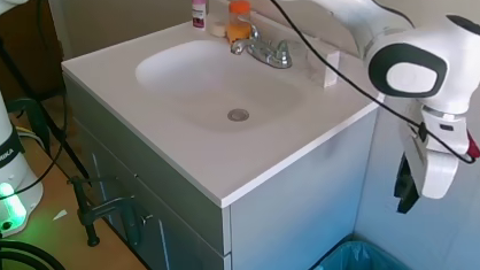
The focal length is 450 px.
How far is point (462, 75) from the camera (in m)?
0.642
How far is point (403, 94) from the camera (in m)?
0.644
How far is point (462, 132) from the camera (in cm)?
66.3
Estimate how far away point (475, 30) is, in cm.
61.9
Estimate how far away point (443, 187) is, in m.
0.668
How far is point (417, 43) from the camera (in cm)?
62.9
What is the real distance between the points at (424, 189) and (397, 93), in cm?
15.1
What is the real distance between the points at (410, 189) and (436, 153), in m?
0.118
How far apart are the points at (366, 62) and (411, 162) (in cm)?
19.7
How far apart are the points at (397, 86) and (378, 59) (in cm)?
4.8
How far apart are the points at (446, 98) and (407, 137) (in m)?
0.144
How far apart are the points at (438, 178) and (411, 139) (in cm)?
11.3
